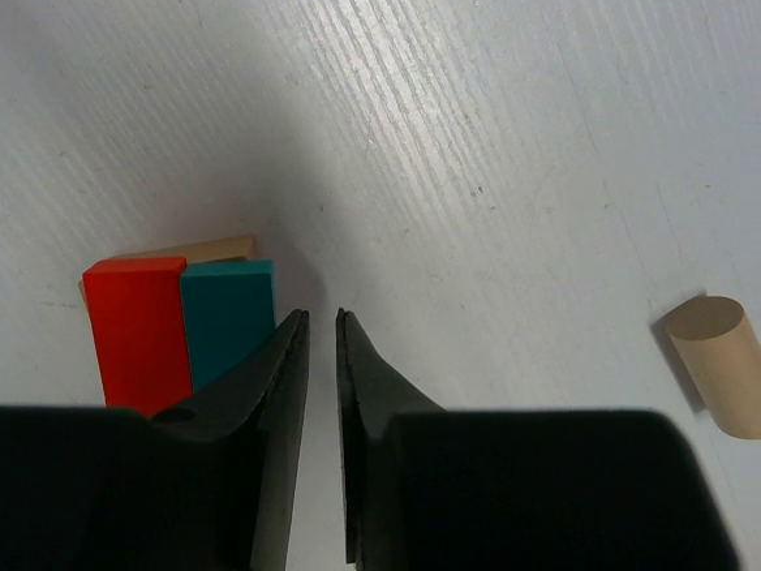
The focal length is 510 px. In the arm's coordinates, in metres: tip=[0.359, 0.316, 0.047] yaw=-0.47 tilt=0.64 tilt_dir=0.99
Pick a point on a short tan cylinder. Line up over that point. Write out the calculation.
Short tan cylinder: at (713, 363)
Spot straight below the gripper: (319, 291)
Error right in the picture ≈ 0.137 m
Error up in the picture ≈ -0.021 m
Picture right, in the arm's axes = (cos(yaw), sin(yaw)) = (cos(-0.47), sin(-0.47)) = (0.892, -0.453)
Picture up, in the arm's axes = (-sin(yaw), cos(yaw)) = (0.453, 0.892)
Move = error right × picture right + error up × picture up = 0.137 × (0.892, -0.453) + (-0.021) × (0.453, 0.892) = (0.113, -0.081) m
New position = tip + move = (0.359, 0.316) + (0.113, -0.081) = (0.472, 0.235) m
Distance to move = √(0.113² + (-0.081)²) = 0.139 m
Lined up to begin with (within 0.02 m)? 0.139 ≥ 0.02, so no
